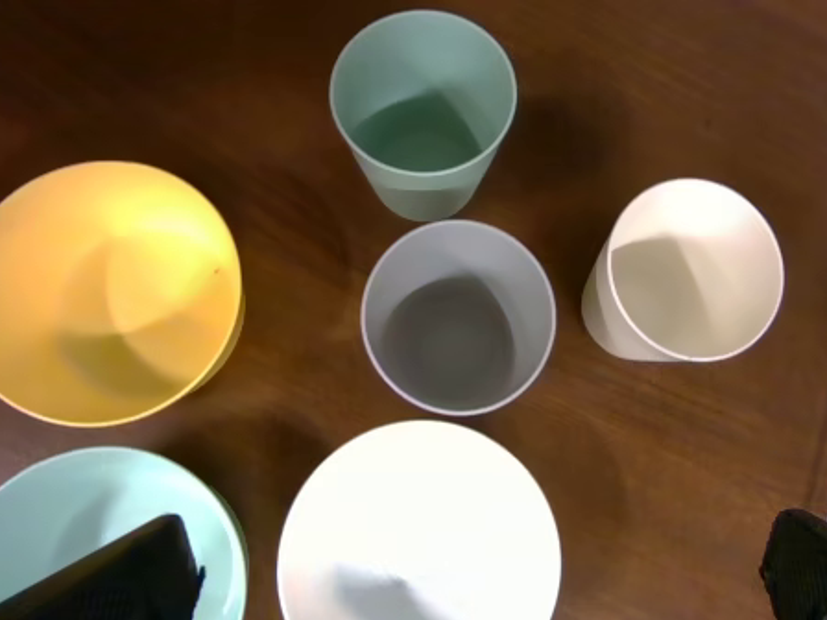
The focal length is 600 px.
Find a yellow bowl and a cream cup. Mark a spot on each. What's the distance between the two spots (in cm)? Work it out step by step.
Yellow bowl: pixel (98, 286), depth ≈ 30.1 cm
Cream cup: pixel (689, 268), depth ≈ 30.9 cm
Difference across the image ≈ 30.1 cm
Depth difference = 30.9 − 30.1 = 0.8 cm
Total distance = √(difference across the image² + depth difference²) = √(30.1² + 0.8²) = 30.1 cm
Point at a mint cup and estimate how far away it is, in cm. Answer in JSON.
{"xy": [423, 111], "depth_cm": 31.2}
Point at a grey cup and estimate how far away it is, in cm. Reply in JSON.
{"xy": [458, 342], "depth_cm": 31.3}
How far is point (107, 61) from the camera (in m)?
0.33
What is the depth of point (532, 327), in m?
0.26
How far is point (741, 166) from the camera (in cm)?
35.0
